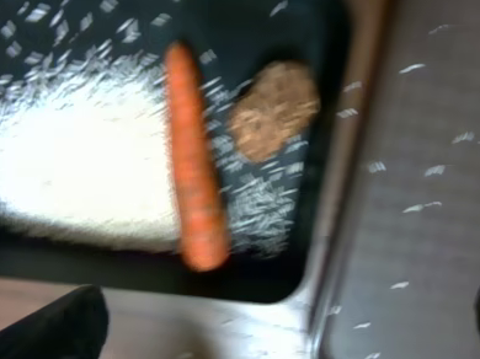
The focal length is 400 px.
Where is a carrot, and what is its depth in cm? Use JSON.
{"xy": [201, 212], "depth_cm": 23.5}
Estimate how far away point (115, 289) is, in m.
0.246
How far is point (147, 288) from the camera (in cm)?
24.8
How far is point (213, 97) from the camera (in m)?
0.246
